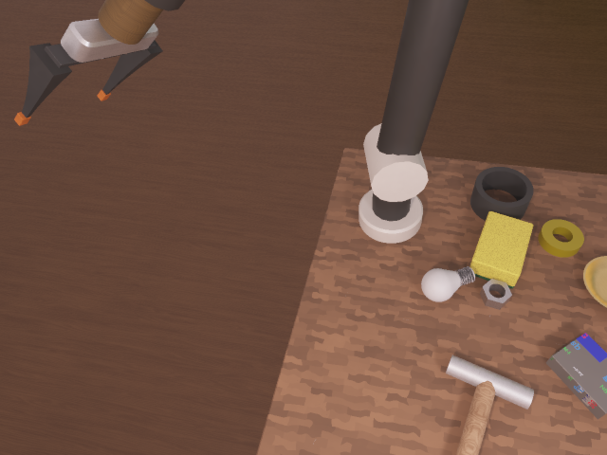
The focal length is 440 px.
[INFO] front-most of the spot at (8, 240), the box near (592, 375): the box near (592, 375)
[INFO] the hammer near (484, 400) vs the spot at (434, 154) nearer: the hammer near (484, 400)
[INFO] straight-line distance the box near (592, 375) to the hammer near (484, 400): 150 millimeters
